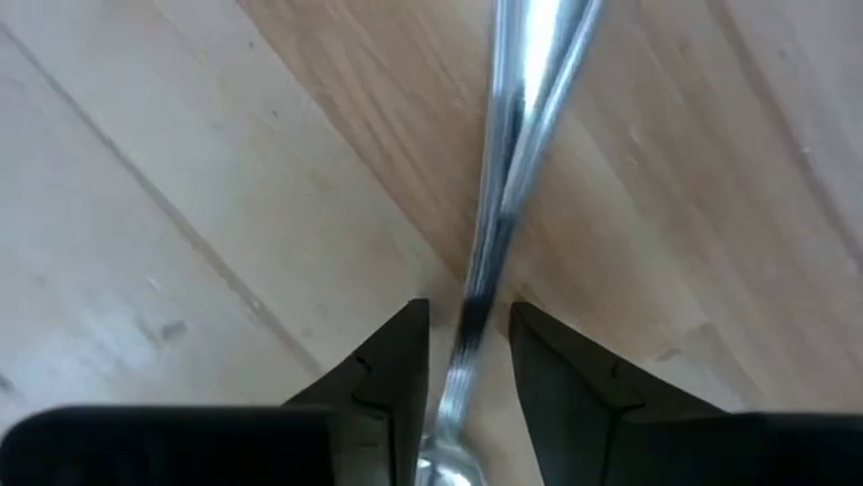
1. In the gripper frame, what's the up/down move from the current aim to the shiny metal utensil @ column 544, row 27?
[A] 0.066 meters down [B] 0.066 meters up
[B] 0.066 meters up
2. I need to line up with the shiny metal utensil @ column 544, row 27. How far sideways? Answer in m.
0.012 meters to the right
